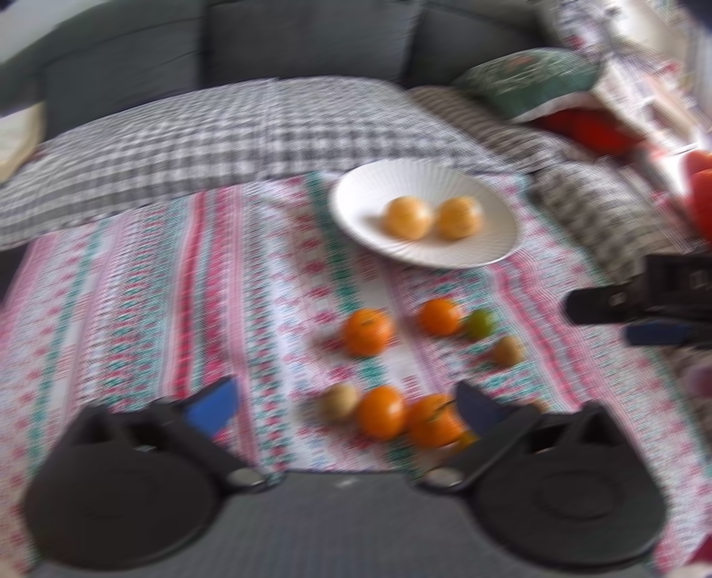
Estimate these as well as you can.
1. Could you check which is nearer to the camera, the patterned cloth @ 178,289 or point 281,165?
the patterned cloth @ 178,289
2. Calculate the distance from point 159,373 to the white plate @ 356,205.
0.260 m
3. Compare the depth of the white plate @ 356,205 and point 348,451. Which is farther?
the white plate @ 356,205
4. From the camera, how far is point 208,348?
0.251 m
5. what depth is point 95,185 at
0.364 m
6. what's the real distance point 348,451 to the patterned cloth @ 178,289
0.213 m
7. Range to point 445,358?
0.256 m
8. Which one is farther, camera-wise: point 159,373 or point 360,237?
point 360,237
